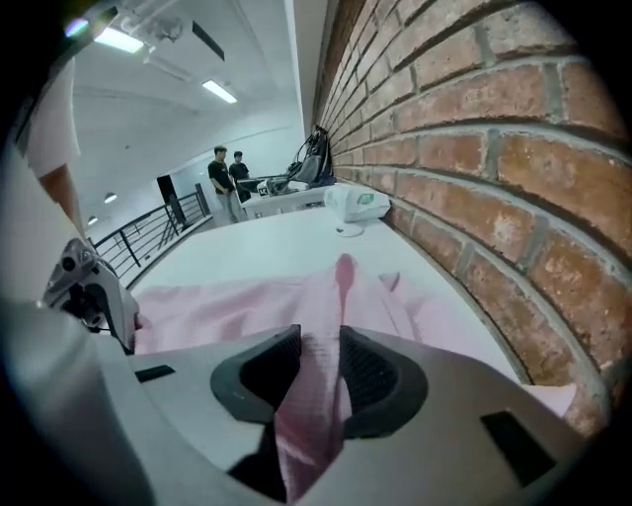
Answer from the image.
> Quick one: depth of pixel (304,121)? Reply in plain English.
1260 mm.
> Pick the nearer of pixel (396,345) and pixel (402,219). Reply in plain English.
The closer one is pixel (396,345).
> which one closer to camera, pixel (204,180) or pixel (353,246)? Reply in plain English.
Pixel (353,246) is closer.
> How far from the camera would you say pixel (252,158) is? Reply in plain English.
It's roughly 3040 mm from the lens.
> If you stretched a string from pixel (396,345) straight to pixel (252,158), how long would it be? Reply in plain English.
Around 4100 mm, point to point.
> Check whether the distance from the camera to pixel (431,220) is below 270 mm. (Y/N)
Y
